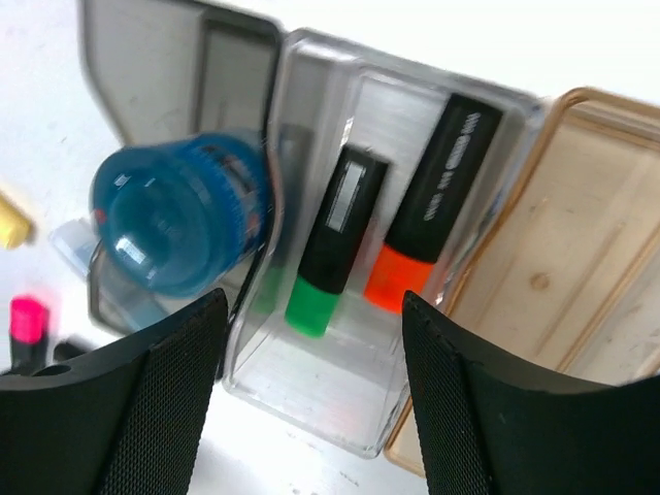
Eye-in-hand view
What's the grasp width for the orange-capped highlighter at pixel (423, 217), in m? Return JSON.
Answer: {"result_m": 0.025}
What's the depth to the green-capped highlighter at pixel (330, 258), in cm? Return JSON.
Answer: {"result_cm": 20.1}
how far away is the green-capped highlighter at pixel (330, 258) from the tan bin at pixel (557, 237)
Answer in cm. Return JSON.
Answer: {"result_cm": 10.5}
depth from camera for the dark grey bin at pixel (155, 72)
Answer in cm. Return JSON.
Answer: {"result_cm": 21.5}
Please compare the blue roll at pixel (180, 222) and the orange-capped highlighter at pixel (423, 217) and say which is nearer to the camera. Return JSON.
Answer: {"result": "blue roll"}
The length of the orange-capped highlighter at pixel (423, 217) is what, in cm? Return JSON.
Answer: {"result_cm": 10.3}
